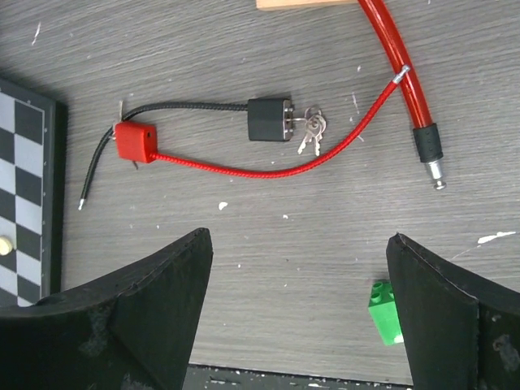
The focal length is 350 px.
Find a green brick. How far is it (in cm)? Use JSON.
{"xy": [381, 301], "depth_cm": 28.2}
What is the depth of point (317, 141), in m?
0.283
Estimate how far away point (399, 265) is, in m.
0.126
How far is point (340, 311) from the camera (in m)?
0.329
